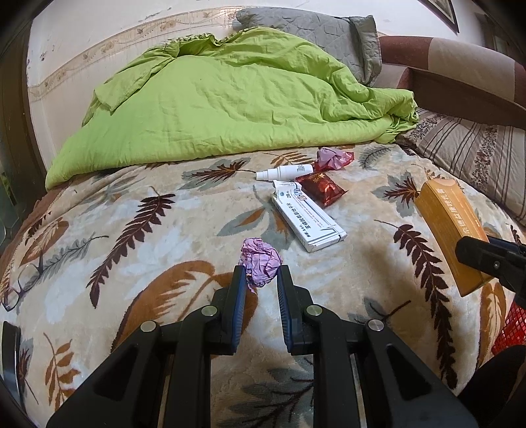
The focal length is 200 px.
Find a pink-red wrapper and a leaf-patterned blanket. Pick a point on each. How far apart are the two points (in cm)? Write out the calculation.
Pink-red wrapper: pixel (332, 158), depth ≈ 34.2 cm
Leaf-patterned blanket: pixel (148, 237), depth ≈ 24.0 cm
Difference in the image plane ≈ 31.2 cm
Depth difference = 34.2 - 24.0 = 10.2 cm
Straight-line distance = √(difference in the image plane² + depth difference²) = √(31.2² + 10.2²) = 32.8 cm
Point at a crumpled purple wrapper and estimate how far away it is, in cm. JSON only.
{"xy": [260, 262], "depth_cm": 12.0}
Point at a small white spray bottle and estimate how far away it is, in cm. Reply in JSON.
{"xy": [286, 171], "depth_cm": 32.9}
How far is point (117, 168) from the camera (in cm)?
43.0
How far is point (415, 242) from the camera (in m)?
0.211
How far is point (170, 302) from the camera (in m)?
0.163
